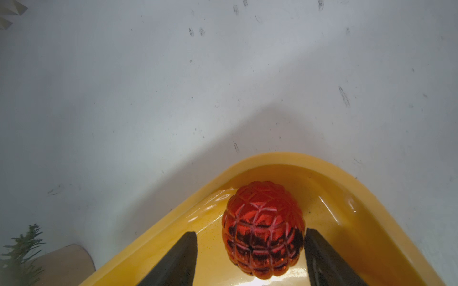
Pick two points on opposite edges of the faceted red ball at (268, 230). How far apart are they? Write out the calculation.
True size ≈ 4.8 cm
Edges: (222, 230), (304, 230)
Size in pixels = 304 - 222 = 82 px
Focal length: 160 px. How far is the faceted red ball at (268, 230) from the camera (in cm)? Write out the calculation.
Depth = focal length · true size / size in pixels = 160 · 4.8 / 82 = 9.4 cm
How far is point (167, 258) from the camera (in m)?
0.07
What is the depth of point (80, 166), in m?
0.20
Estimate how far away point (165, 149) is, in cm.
17.1
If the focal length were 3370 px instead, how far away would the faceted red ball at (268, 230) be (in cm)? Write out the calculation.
Depth = focal length · true size / size in pixels = 3370 · 4.8 / 82 = 197.3 cm
